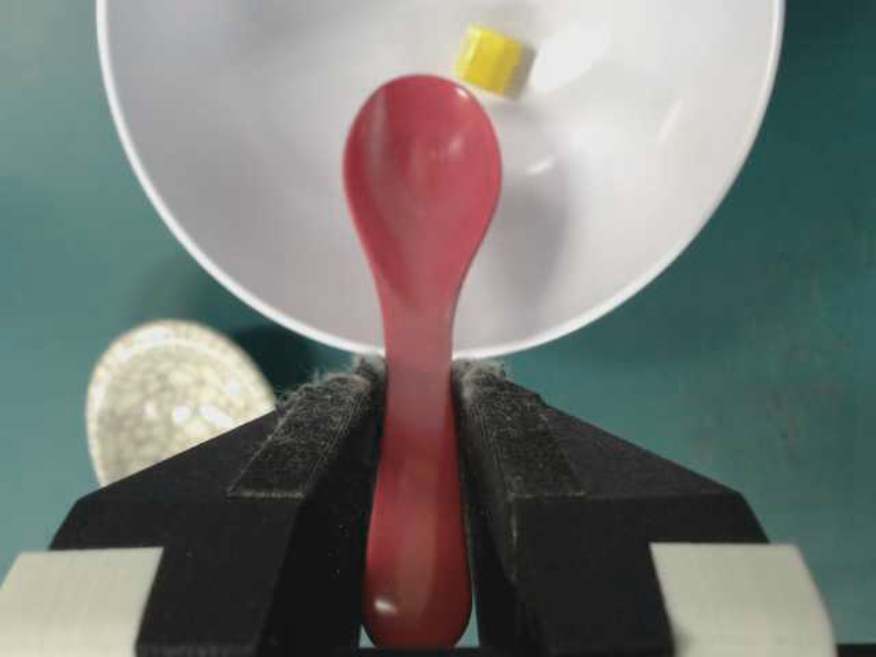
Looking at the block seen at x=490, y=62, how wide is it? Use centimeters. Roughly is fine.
2 centimeters

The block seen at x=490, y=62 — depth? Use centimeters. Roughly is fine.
24 centimeters

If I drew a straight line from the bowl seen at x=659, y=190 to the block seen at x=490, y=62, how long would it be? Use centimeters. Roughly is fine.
6 centimeters

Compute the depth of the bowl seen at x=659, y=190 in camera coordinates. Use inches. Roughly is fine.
9 inches

